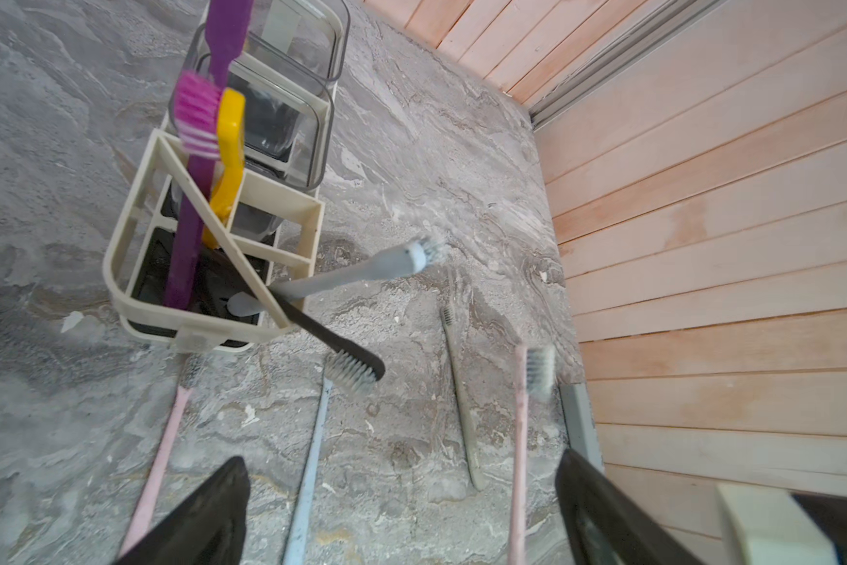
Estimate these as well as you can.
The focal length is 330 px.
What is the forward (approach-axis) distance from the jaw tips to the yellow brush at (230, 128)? 27mm.
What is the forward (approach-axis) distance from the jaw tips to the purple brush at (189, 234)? 98mm.
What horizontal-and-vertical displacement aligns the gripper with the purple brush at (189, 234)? 110mm left, 31mm up.
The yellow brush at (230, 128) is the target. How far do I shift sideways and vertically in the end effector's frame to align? 44mm left, 83mm up.
